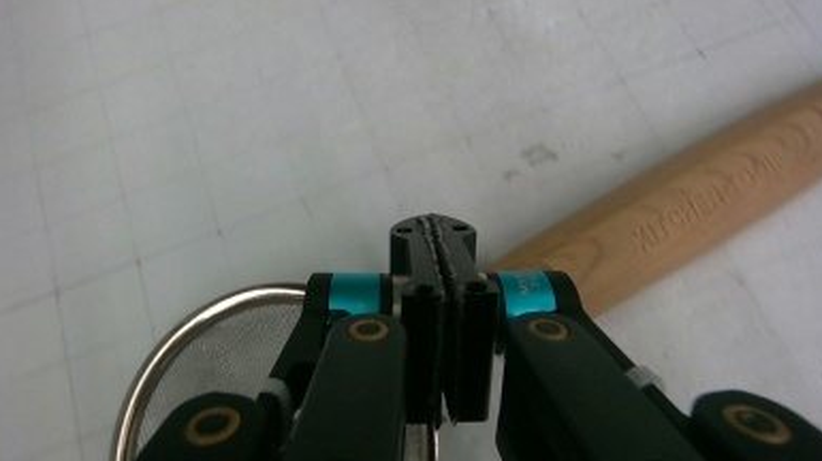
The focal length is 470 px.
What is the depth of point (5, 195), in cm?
13.5
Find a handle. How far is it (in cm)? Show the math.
Location: (697, 208)
Endpoints: (656, 167), (706, 251)
Size in the image = √((706 − 656)² + (251 − 167)²) = 98 px
True size ≈ 2.3 cm
Distance from the camera = focal length × true size ÷ size in the image = 470 × 2.3 ÷ 98 = 11.0 cm
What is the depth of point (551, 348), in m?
0.062
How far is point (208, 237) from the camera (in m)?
0.125
